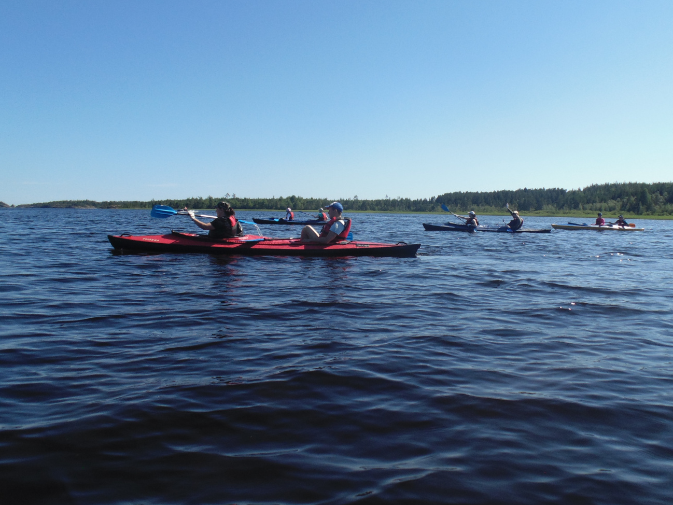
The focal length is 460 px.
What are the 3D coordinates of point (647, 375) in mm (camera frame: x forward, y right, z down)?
(5034, 3586, 1425)

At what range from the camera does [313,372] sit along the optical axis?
5.11 m

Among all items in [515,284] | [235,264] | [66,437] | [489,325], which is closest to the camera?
[66,437]

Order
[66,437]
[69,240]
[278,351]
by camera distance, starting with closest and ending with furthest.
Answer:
[66,437] → [278,351] → [69,240]

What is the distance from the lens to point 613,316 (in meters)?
8.05

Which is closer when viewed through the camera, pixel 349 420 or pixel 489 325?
pixel 349 420

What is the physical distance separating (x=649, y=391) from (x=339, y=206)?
1164 cm

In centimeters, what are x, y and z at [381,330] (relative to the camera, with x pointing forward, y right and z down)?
(708, 72, 122)

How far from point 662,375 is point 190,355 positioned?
18.4 feet

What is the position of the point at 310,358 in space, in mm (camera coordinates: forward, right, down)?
(5604, -299, 1295)

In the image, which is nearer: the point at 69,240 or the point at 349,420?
the point at 349,420

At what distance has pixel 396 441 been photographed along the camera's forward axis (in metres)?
3.58

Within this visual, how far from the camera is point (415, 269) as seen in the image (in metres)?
14.4

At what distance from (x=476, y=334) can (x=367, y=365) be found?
2.27m

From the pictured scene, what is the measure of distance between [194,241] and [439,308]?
9.67m

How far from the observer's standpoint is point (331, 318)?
25.6 ft

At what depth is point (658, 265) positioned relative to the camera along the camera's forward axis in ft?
53.9

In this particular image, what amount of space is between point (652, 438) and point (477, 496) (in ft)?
6.05

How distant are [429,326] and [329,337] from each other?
177 cm

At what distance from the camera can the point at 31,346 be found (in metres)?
6.01

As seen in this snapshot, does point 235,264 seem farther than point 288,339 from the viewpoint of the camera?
Yes

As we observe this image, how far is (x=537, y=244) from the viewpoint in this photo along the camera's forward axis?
999 inches

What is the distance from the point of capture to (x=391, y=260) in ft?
54.1
